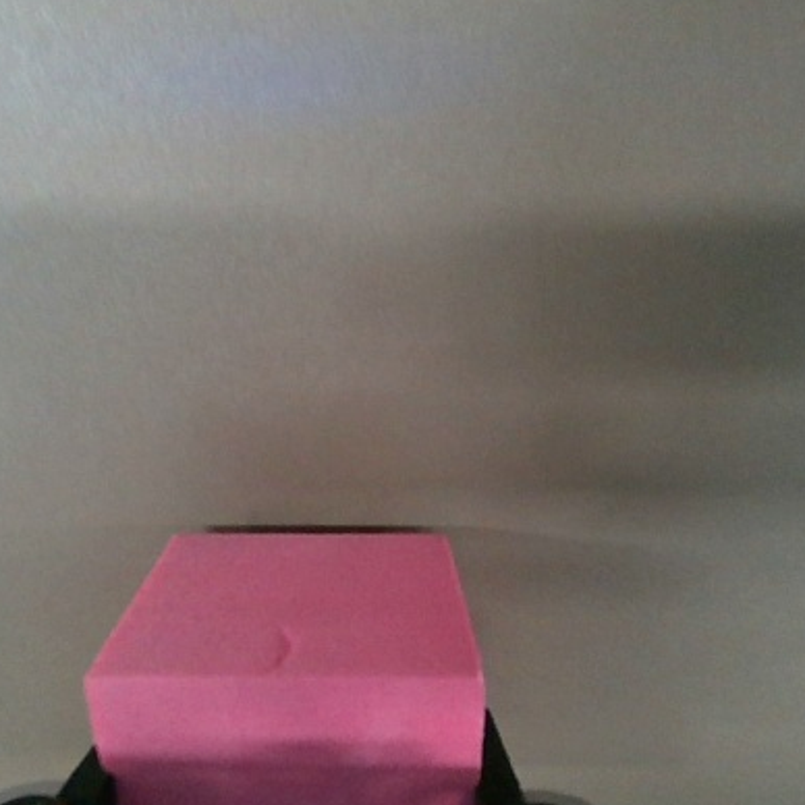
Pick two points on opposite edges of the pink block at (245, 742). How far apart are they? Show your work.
Actual span ≈ 5.8 cm
Endpoints: (96, 742), (480, 742)
Span in pixels = 480 - 96 = 384 px
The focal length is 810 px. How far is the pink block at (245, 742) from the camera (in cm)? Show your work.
Distance = focal length × actual span / span in pixels = 810 × 5.8 / 384 = 12.2 cm
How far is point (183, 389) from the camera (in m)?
0.168
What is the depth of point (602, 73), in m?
0.144
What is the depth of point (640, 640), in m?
0.187
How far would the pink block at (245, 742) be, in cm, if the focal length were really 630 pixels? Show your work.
Distance = focal length × actual span / span in pixels = 630 × 5.8 / 384 = 9.5 cm
